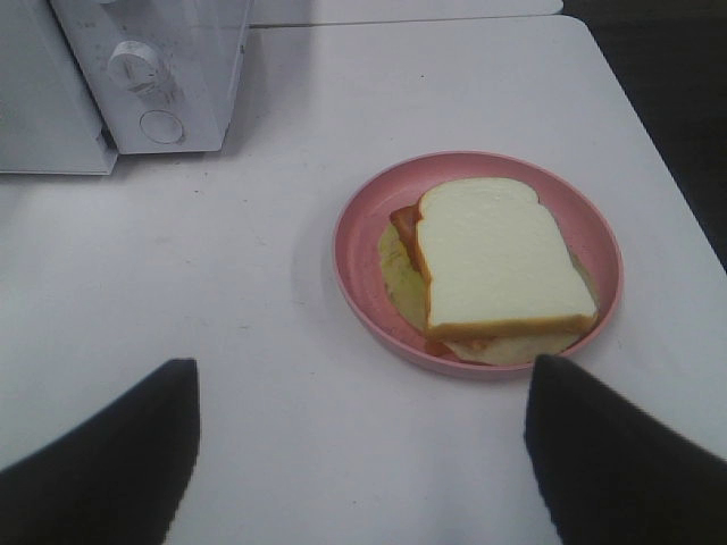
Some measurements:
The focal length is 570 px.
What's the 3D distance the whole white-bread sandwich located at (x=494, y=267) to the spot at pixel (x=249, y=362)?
7.2 in

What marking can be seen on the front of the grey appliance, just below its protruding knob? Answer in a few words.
A circle outline

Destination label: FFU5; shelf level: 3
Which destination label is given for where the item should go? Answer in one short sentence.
The destination label is FFU5.

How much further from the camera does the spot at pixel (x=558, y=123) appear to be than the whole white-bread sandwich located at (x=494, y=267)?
7.1 in

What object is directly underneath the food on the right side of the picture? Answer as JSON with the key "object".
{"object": "pink plate"}

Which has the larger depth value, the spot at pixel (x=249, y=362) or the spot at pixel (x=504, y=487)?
the spot at pixel (x=249, y=362)

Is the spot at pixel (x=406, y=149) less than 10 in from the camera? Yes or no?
no

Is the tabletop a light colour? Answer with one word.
Yes

